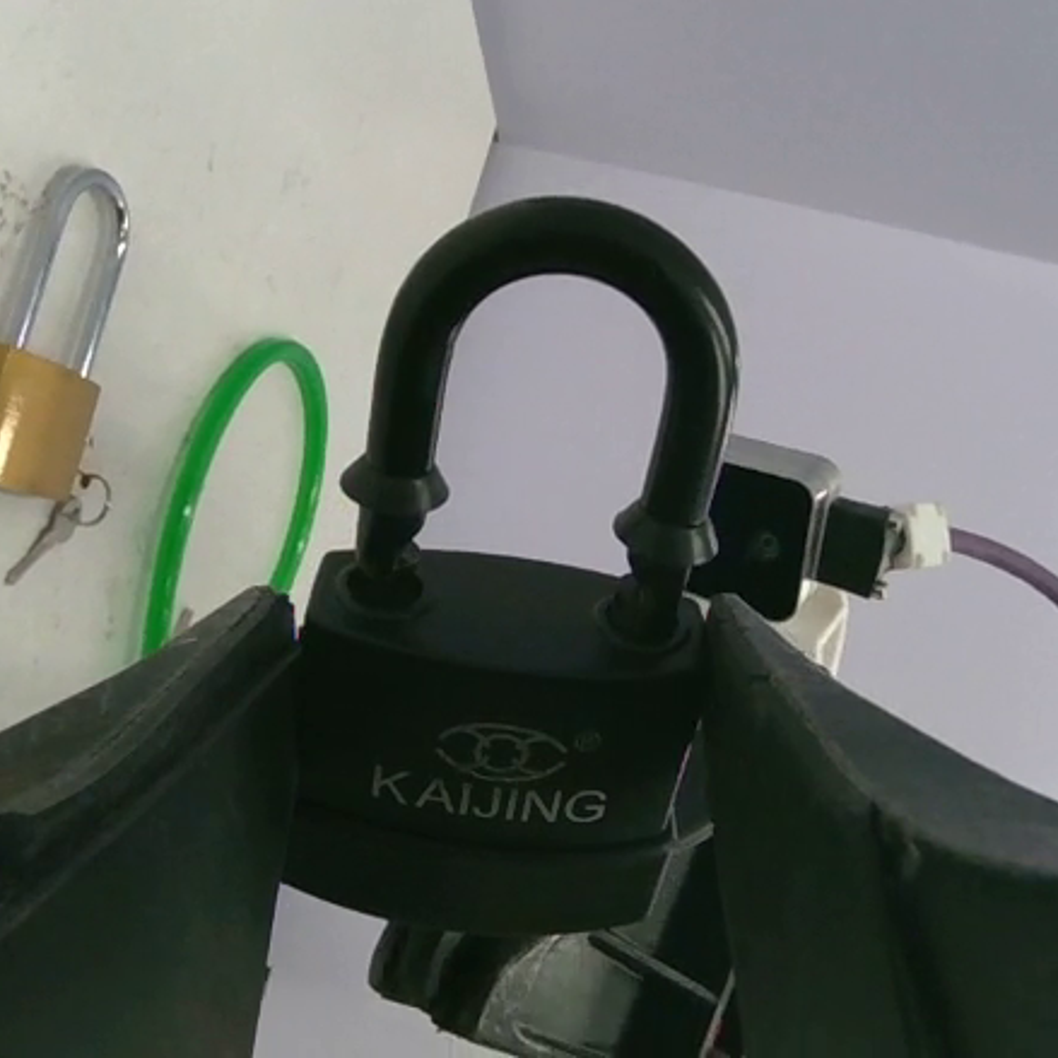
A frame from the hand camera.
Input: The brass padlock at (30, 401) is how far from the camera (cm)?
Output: The brass padlock at (30, 401) sits about 34.3 centimeters away.
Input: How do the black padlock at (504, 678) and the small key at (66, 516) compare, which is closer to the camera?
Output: The black padlock, it seems.
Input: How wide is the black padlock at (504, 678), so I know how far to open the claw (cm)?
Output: That'd be about 4.1 centimeters.
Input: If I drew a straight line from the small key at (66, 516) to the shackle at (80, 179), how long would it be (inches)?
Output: Close to 5.1 inches.
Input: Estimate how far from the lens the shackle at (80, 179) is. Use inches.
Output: About 13.8 inches from the camera.
